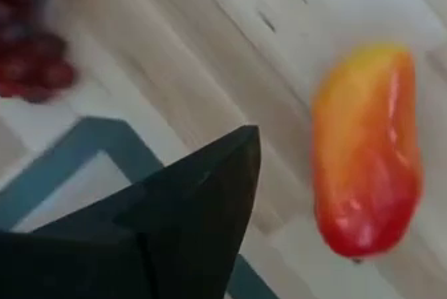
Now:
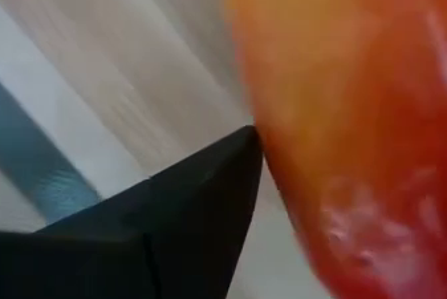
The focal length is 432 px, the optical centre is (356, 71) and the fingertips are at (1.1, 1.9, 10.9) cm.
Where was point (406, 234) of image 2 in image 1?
[369, 220]
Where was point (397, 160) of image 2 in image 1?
[370, 181]
